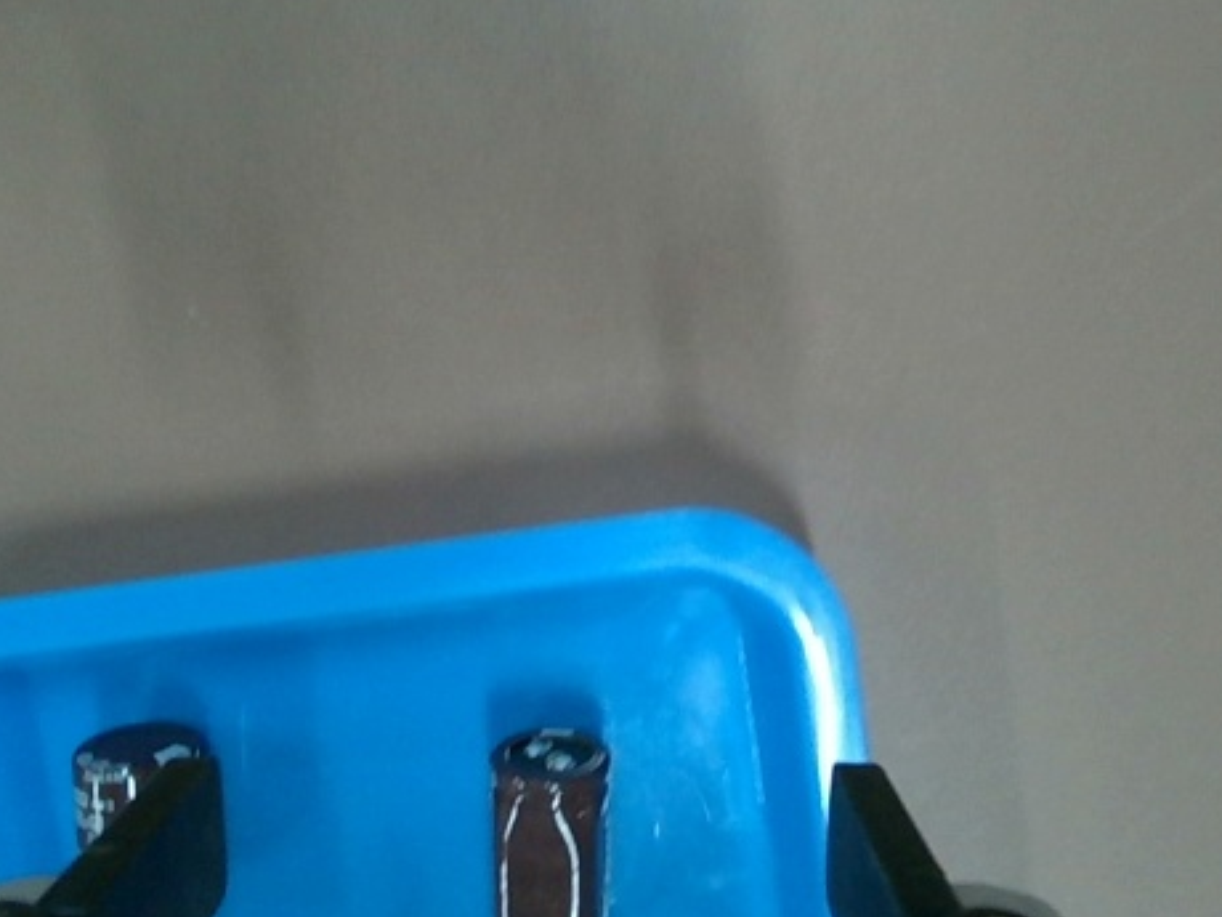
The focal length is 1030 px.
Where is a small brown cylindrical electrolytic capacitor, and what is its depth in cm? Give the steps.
Location: (548, 774)
Endpoints: (495, 870), (604, 870)
Apparent size = 604 − 495 = 109 px
Real size ≈ 2.6 cm
Depth = focal length × real size / apparent size = 1030 × 2.6 / 109 = 24.6 cm
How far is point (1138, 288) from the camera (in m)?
0.248
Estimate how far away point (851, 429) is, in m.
0.257
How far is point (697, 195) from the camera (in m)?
0.251
